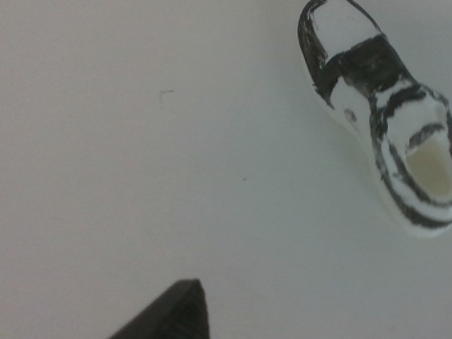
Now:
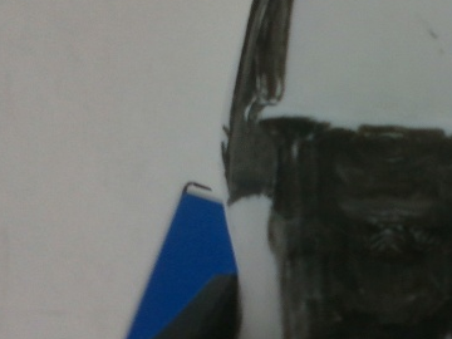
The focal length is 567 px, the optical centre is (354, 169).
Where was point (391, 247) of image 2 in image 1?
moved
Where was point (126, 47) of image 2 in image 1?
[296, 278]
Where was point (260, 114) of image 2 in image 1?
moved
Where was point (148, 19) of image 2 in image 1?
[302, 250]
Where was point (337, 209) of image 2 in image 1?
moved
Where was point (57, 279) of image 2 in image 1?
out of view
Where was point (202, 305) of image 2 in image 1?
on the gripper
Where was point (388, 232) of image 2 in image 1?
moved
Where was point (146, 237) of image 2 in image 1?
out of view
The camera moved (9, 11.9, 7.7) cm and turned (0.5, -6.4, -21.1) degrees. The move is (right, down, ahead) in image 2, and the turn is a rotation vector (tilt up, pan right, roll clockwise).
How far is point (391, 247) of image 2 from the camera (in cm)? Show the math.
Same point in image 1: it moved, so can't triangulate
Depth by eye ≈ 8.3 cm
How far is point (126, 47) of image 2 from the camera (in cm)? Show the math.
Same point in image 1: (296, 278)
Lens distortion: small
Corrected for the turn = (296, 278) rotated by (-0.5, 6.4, 21.1) degrees = (322, 266)
Shift in y = 266 − 47 = 219 px
Pixels from centre = 266 − 169 = 97 px
Depth = (focal length × move down − pixels from centre × move ahead) / shift = (567 × 11.9 − 97 × 7.7) / 219 = (6747.3 − 746.9) / 219 = 6000.4 / 219 = 27.4 cm
